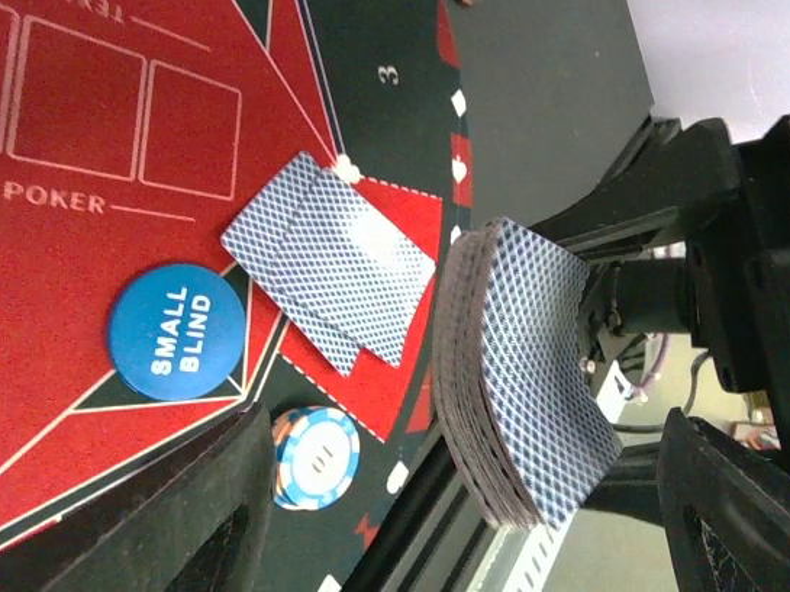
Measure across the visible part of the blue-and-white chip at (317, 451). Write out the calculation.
Physical size ≈ 4.1 cm
Edges: (317, 406), (317, 510)
Size in pixels = 510 - 406 = 104 px
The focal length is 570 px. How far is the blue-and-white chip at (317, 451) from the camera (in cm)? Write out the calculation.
Distance from the camera = focal length × physical size / size in pixels = 570 × 4.1 / 104 = 22.5 cm
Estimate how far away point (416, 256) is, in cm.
30.0
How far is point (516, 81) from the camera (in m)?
0.404
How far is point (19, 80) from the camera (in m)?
0.172
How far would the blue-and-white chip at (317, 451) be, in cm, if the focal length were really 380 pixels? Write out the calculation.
Distance from the camera = focal length × physical size / size in pixels = 380 × 4.1 / 104 = 15.0 cm
